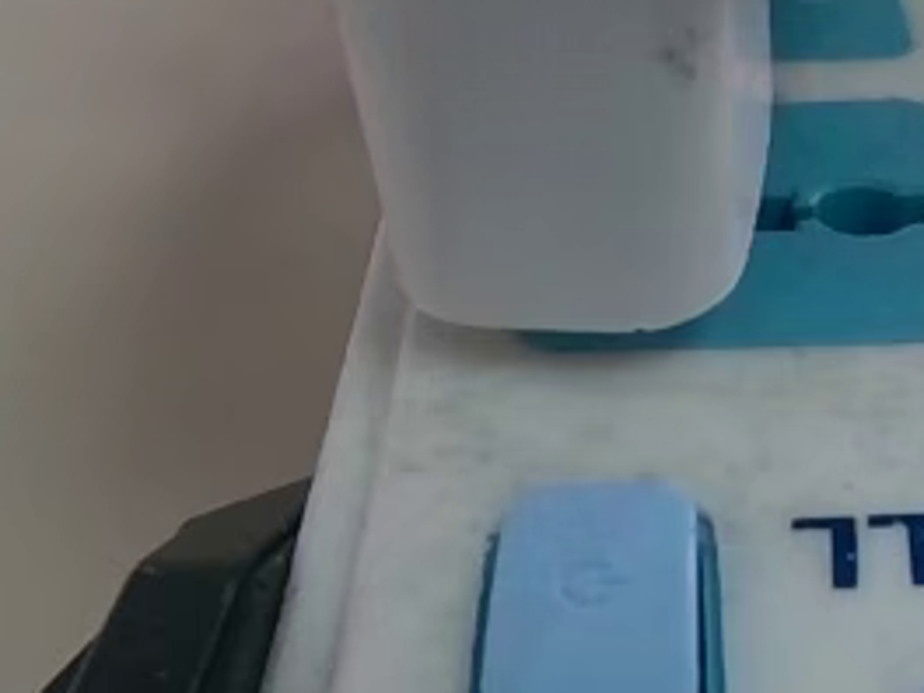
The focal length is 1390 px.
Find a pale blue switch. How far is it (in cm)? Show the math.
Position in the image: (593, 663)
Edges: (481, 635), (698, 635)
Span in the image = 698 - 481 = 217 px
Physical span ~ 1.1 cm
Distance from the camera = focal length * physical span / span in the image = 1390 * 1.1 / 217 = 7.0 cm
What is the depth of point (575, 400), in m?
0.085
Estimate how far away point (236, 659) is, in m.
0.074
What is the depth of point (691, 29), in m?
0.074
